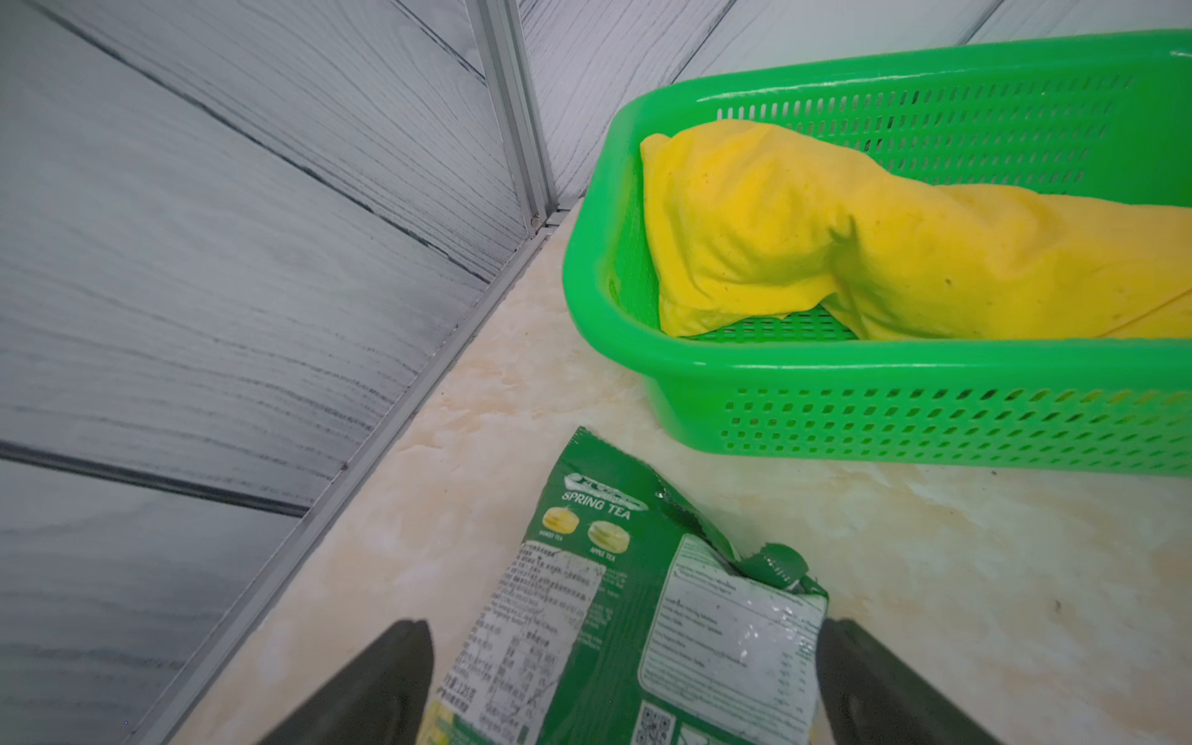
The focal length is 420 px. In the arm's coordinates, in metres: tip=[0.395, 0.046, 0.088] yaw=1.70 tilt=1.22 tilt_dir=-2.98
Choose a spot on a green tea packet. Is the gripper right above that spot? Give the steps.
Green tea packet: pixel (600, 582)
Where the gripper would land: (617, 669)
Offset right in the picture ≈ -0.006 m
Offset up in the picture ≈ 0.026 m
Picture right, in the arm's axes = (cos(yaw), sin(yaw)) = (cos(1.70), sin(1.70)) = (-0.129, 0.992)
Picture up, in the arm's axes = (-sin(yaw), cos(yaw)) = (-0.992, -0.129)
Move = offset right * picture right + offset up * picture up = -0.006 * (-0.129, 0.992) + 0.026 * (-0.992, -0.129) = (-0.025, -0.009) m
Target = tip + move = (0.395, 0.046) + (-0.025, -0.009) = (0.370, 0.037) m
Length of the move = sqrt((-0.025)^2 + (-0.009)^2) = 0.027 m
Lined up (within 0.02 m)? 0.027 >= 0.02, so no
